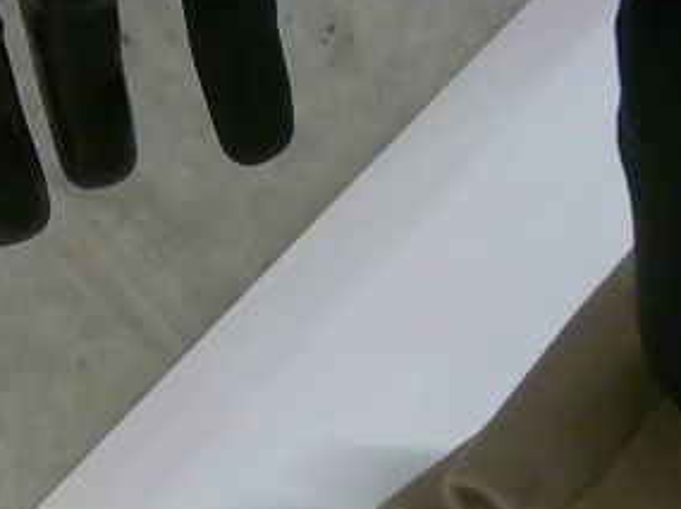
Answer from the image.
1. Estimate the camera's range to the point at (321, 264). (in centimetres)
About 50.2 cm
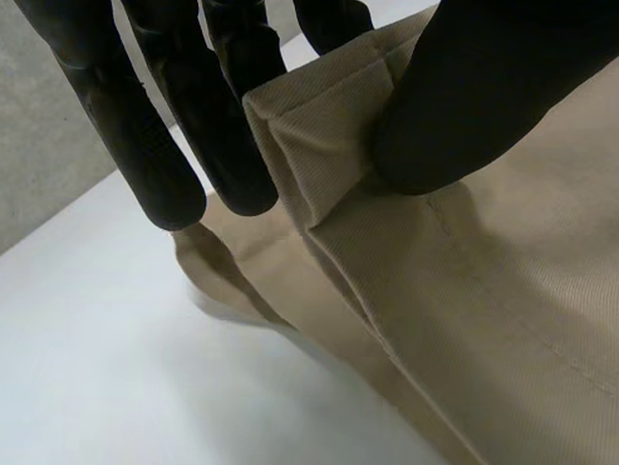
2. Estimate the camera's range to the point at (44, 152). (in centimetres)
About 60.9 cm
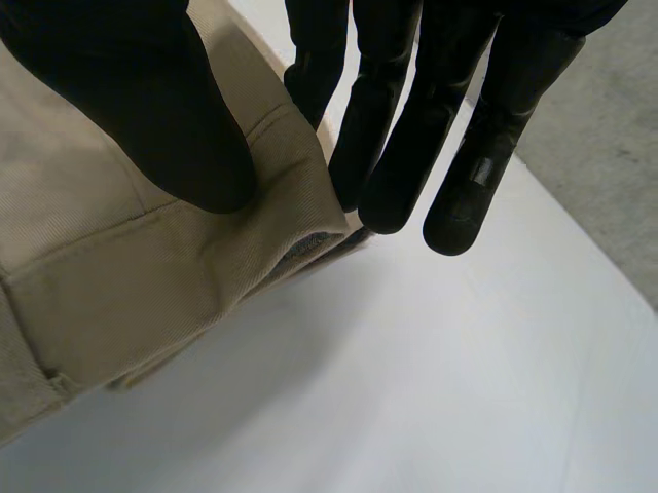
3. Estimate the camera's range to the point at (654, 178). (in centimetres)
About 55.4 cm
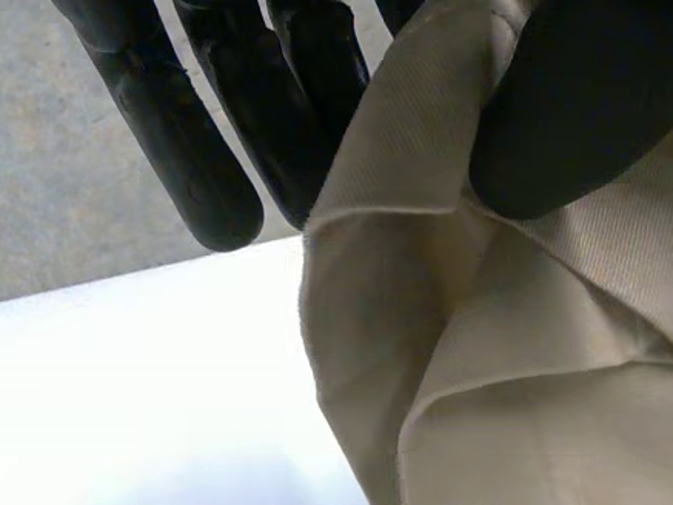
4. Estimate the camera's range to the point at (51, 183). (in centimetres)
About 57.5 cm
